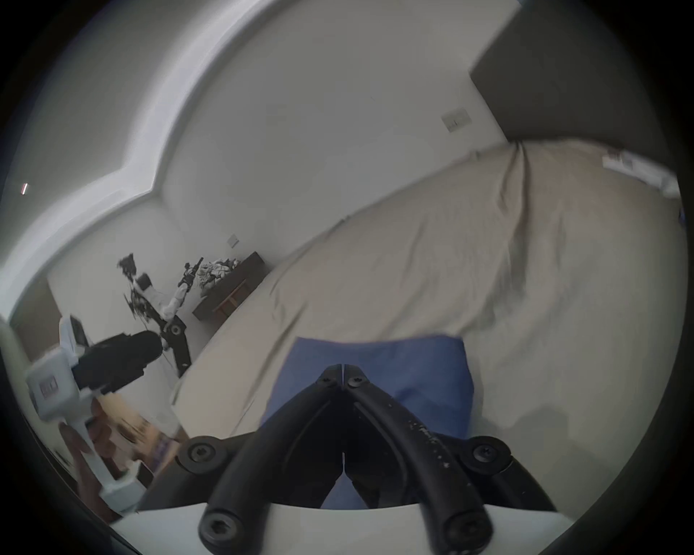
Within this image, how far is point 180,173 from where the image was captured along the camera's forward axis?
1.590m

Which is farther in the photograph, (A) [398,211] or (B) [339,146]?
(B) [339,146]

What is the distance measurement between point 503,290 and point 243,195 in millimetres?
1918

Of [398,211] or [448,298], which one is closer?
[448,298]

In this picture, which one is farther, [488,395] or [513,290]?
[513,290]

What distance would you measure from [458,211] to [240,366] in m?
0.705

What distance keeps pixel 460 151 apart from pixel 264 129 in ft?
4.558

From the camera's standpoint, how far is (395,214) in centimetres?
77.5

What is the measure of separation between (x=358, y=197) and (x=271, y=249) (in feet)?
3.153

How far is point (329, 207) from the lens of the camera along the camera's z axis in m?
1.455

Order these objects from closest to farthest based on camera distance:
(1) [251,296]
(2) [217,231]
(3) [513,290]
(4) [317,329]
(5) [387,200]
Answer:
(3) [513,290] < (4) [317,329] < (5) [387,200] < (1) [251,296] < (2) [217,231]

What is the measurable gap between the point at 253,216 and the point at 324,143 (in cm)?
92.2

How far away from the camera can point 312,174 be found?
134.1 centimetres

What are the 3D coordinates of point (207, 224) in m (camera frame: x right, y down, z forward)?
(-1.556, -0.596, 1.893)

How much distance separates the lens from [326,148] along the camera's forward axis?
3.971ft

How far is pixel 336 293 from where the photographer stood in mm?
492

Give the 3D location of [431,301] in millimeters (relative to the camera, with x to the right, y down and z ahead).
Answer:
(117, 33, 268)

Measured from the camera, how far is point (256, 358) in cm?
46.8

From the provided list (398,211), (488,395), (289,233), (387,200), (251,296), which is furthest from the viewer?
(289,233)

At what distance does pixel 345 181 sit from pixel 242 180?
925 millimetres

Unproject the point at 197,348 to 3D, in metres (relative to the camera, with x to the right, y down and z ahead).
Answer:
(-1.747, 0.825, 1.884)

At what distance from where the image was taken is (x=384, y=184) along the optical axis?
1.260m

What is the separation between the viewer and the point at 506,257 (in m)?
0.231
